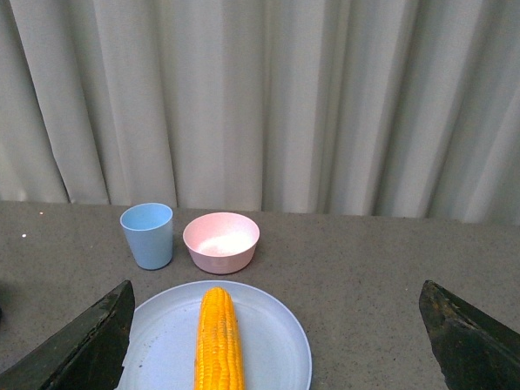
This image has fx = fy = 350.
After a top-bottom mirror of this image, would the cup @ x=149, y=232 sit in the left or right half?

left

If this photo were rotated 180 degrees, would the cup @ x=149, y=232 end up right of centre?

yes

